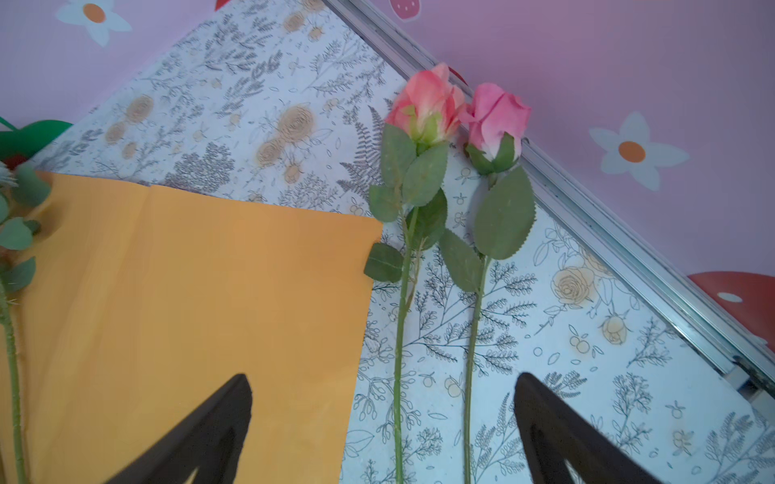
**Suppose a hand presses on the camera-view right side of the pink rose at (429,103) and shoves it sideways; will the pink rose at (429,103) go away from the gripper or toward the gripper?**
toward the gripper

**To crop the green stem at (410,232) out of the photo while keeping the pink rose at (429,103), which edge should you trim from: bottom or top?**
bottom

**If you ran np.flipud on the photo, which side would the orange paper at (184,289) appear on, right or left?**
left

